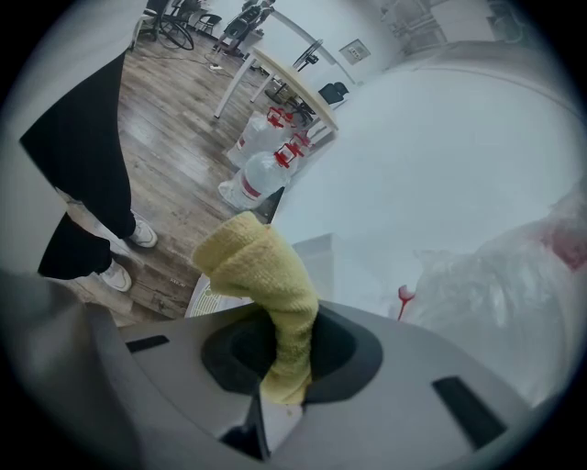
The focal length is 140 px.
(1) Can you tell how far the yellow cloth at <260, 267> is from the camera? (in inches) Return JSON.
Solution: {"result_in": 2.8}
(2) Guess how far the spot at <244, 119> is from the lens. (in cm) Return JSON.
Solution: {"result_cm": 129.8}
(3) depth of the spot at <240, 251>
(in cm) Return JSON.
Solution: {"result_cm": 7.1}
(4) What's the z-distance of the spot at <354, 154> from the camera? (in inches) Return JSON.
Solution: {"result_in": 30.1}
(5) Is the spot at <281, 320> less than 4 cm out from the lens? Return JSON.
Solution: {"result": false}
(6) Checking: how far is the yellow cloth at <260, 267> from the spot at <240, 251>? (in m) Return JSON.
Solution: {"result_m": 0.014}
